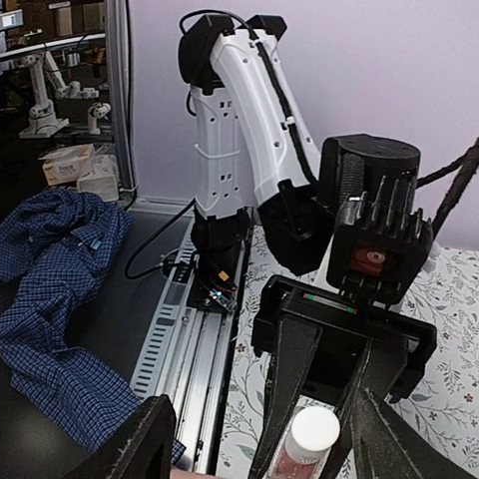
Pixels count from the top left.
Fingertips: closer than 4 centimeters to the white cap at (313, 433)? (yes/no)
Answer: Yes.
